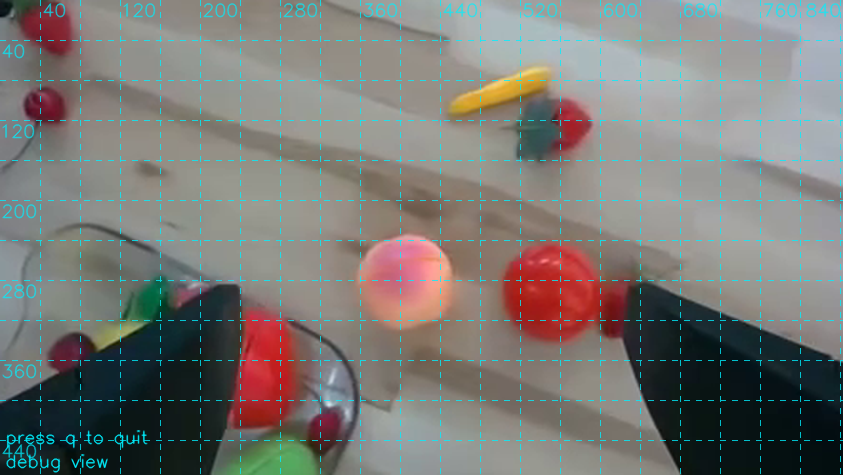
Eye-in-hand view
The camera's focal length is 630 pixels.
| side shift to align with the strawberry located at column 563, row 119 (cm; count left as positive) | -8.8 |
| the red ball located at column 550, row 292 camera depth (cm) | 33.3 |
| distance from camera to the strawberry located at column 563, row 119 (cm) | 35.9 |
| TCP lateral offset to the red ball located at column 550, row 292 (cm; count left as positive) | -7.4 |
